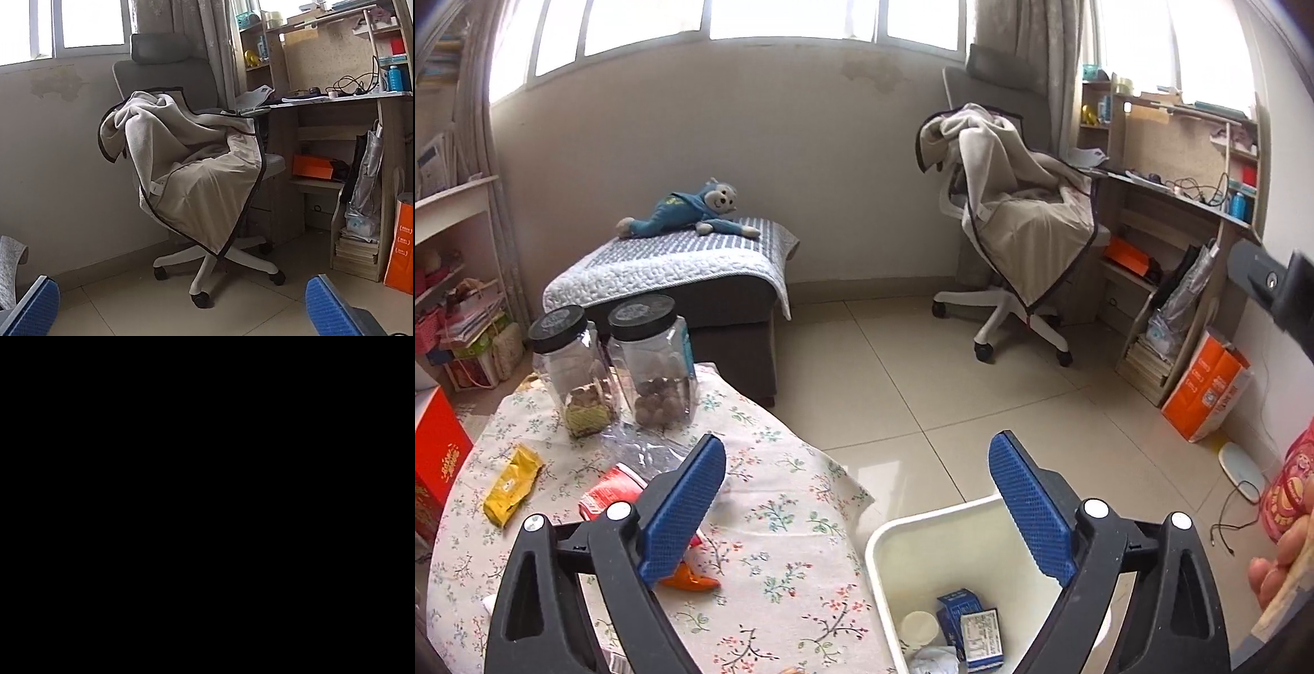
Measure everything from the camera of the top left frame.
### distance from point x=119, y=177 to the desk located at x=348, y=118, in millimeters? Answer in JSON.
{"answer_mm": 1118}

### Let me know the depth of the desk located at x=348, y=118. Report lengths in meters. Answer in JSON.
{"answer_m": 1.332}

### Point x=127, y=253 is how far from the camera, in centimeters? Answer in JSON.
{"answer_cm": 140.6}

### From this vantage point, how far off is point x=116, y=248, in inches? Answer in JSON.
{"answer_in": 54.1}

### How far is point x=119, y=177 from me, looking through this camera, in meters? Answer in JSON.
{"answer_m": 1.383}

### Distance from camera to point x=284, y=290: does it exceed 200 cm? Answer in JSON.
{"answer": false}

